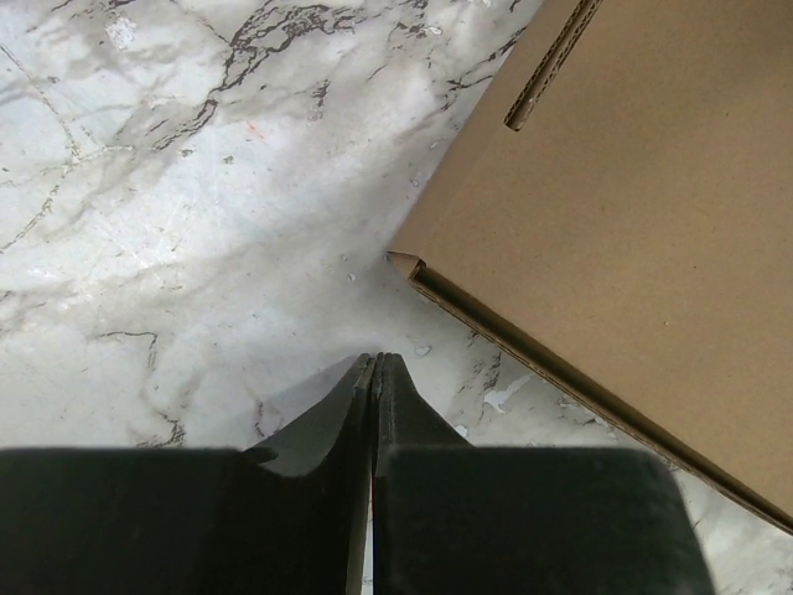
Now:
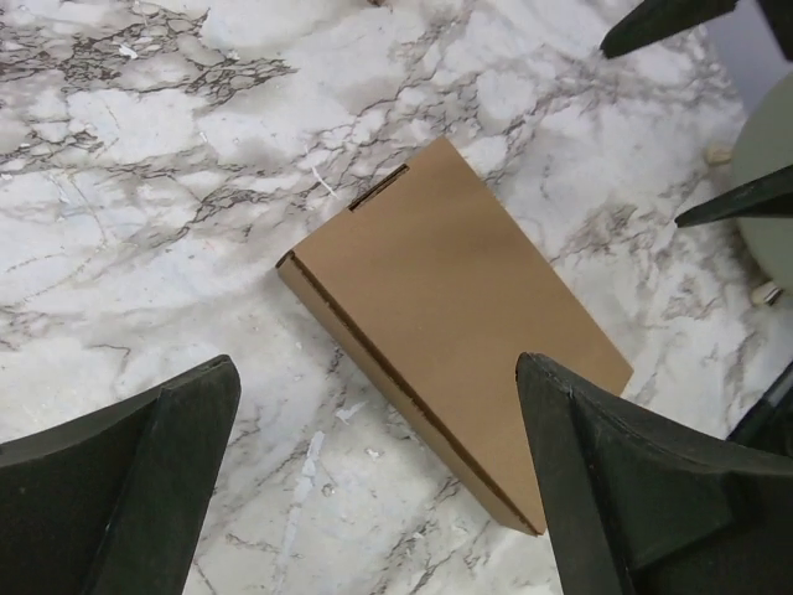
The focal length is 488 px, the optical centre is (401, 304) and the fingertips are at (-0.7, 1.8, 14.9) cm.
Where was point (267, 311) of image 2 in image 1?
[367, 244]
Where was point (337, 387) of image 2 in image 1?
[486, 357]
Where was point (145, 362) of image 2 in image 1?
[184, 351]
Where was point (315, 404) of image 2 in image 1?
[452, 388]
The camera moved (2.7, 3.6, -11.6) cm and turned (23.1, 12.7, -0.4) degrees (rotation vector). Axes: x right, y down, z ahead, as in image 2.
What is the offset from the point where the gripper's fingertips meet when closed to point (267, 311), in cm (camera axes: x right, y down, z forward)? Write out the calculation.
In image 1: (367, 244)
Lens distortion: small
With the camera's turn undone = (367, 244) rotated by (-23.1, -12.7, 0.4) degrees = (250, 447)
Disparity in y = 447 − 311 = 136 px
Pixels from centre = 447 − 304 = 143 px
Depth = (focal length × move down − pixels from centre × move ahead) / disparity = (488 × 3.6 − 143 × (-11.6)) / 136 = (1756.8 − (-1658.8)) / 136 = 3415.6 / 136 = 25.1 cm
Right of the camera = (x − centre x) × depth / focal length = (267 − 401) × 25.1 / 488 = -6.9 cm
Down from the camera = (y − centre y) × depth / focal length = (311 − 304) × 25.1 / 488 = 0.4 cm
From the fingertips = (right, down, depth) − fingertips = (-6.9, 0.4, 25.1) − (-0.7, 1.8, 14.9) = (-6.2, -1.4, 10.2) cm
Would closing now pinch that exact spot? no
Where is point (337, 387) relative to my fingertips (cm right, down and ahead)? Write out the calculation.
In image 1: (486, 357)
Lens distortion: small
With the camera's turn undone = (486, 357) rotated by (-23.1, -12.7, 0.4) degrees = (378, 576)
Disparity in y = 576 − 387 = 189 px
Pixels from centre = 576 − 304 = 272 px
Depth = (focal length × move down − pixels from centre × move ahead) / disparity = (488 × 3.6 − 272 × (-11.6)) / 189 = (1756.8 − (-3155.2)) / 189 = 4912 / 189 = 26.0 cm
Right of the camera = (x − centre x) × depth / focal length = (337 − 401) × 26.0 / 488 = -3.4 cm
Down from the camera = (y − centre y) × depth / focal length = (387 − 304) × 26.0 / 488 = 4.4 cm
From the fingertips = (right, down, depth) − fingertips = (-3.4, 4.4, 26.0) − (-0.7, 1.8, 14.9) = (-2.7, 2.6, 11.1) cm
Would closing now pinch that exact spot? no
